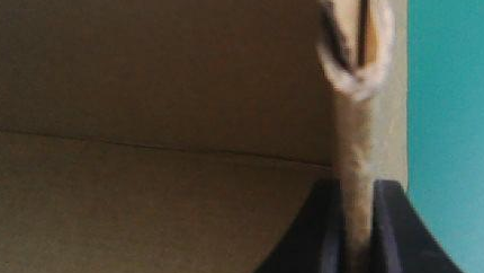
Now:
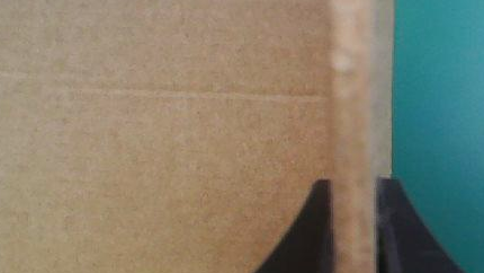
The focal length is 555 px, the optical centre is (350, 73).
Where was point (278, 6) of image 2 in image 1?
out of view
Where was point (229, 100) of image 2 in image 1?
out of view
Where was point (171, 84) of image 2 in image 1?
out of view
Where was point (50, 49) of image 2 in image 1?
out of view
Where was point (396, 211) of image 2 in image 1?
on the gripper
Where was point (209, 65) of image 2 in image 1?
out of view
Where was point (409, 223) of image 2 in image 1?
on the gripper
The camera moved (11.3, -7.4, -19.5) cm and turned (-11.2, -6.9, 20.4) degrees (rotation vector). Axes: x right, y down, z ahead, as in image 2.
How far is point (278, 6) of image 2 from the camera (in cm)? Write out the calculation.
In image 1: out of view, so can't triangulate
Depth by eye ≈ 17.2 cm
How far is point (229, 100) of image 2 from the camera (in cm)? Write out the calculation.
In image 1: out of view, so can't triangulate
Depth by eye ≈ 17.9 cm
